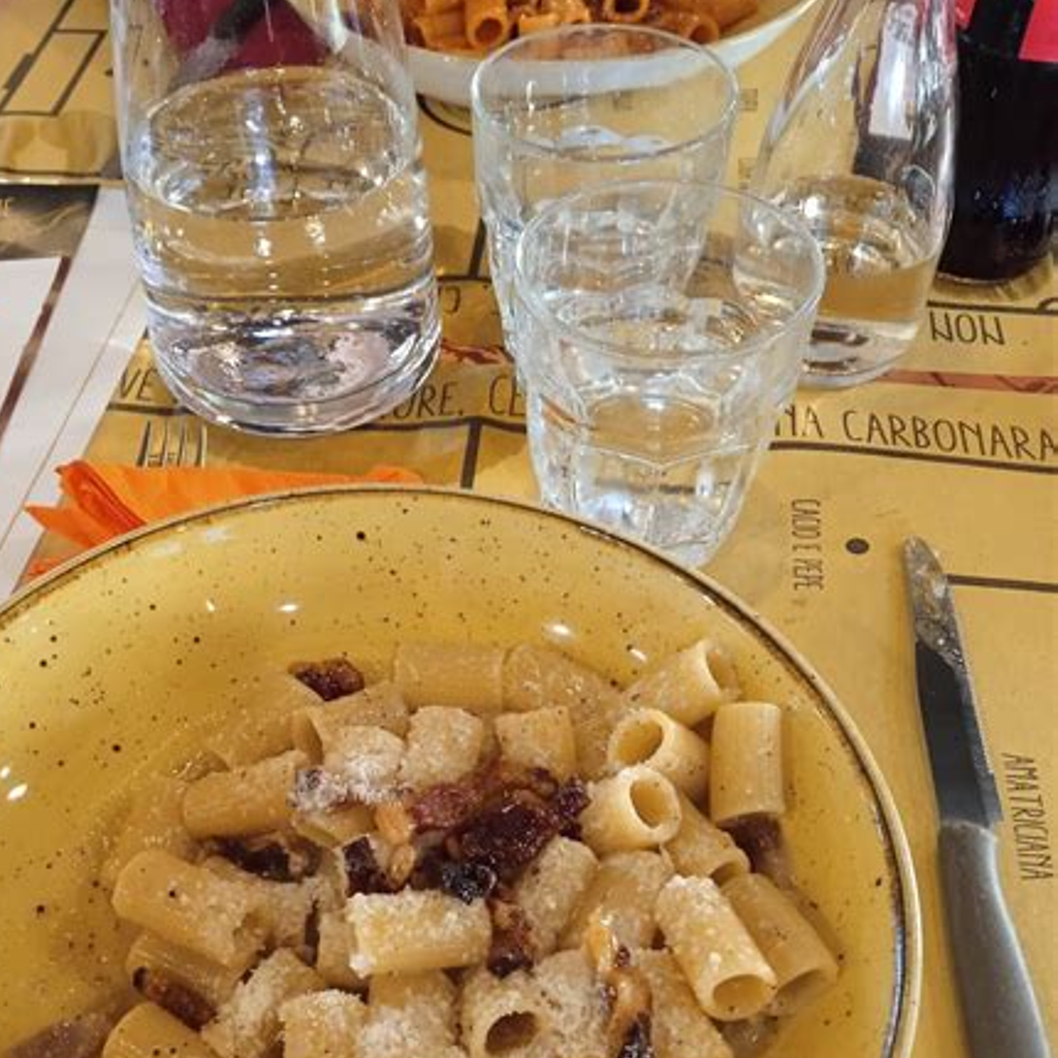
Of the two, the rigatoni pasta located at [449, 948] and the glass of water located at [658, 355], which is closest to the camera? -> the rigatoni pasta
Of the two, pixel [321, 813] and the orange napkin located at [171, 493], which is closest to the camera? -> pixel [321, 813]
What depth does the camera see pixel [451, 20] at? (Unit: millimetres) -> 716 millimetres
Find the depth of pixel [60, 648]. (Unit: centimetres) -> 52.0 centimetres
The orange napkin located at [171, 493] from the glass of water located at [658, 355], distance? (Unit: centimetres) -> 14.0 centimetres
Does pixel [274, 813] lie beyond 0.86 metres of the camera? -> nope
